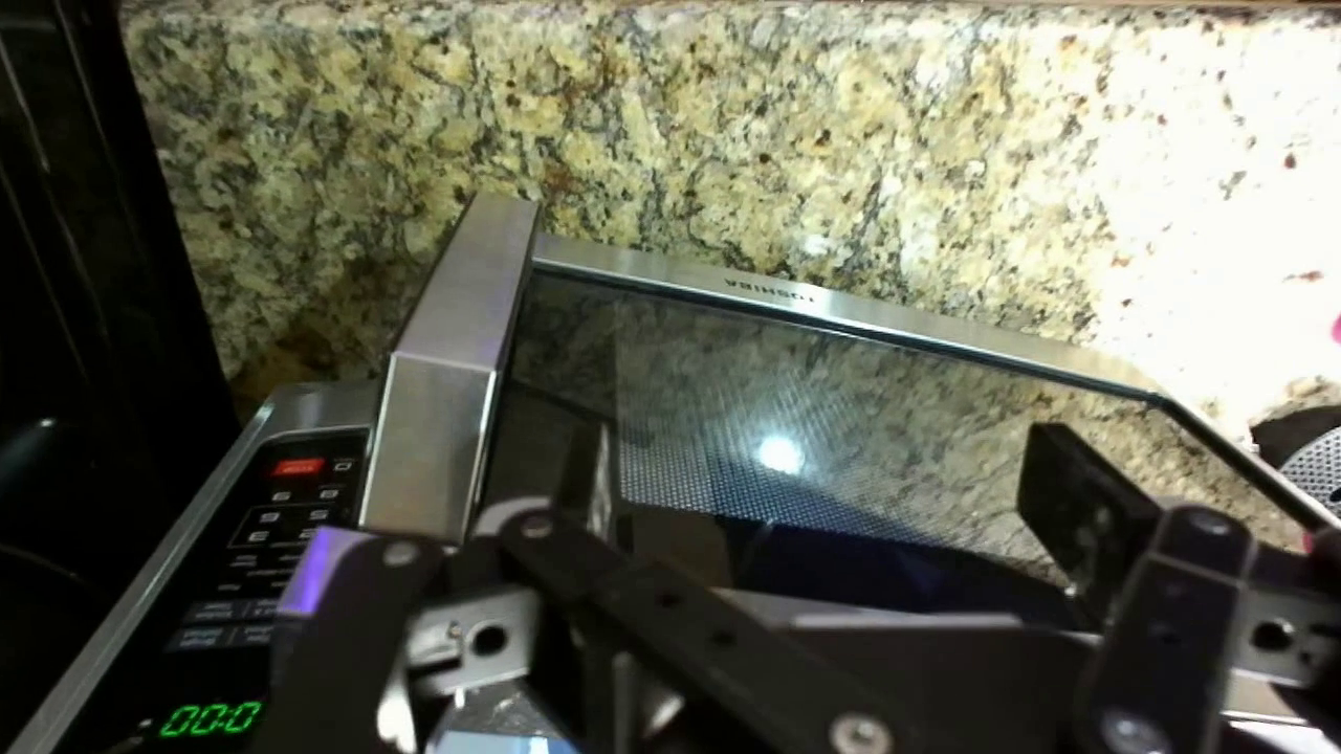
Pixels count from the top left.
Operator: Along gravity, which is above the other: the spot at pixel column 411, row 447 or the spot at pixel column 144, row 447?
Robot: The spot at pixel column 411, row 447
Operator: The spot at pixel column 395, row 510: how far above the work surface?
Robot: Approx. 25.5 centimetres
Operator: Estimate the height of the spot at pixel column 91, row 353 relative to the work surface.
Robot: Approx. 5.7 centimetres
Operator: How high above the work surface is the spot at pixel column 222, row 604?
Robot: Approx. 18.7 centimetres
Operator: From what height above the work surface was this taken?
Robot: Approx. 40.5 centimetres
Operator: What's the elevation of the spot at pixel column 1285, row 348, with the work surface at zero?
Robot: Approx. 0.0 centimetres
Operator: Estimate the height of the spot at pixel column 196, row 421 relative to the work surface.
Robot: Approx. 3.1 centimetres
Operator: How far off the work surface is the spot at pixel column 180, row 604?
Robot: Approx. 18.6 centimetres
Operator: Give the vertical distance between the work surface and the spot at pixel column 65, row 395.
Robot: Approx. 5.5 centimetres
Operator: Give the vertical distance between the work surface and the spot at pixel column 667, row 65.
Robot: Approx. 0.0 centimetres
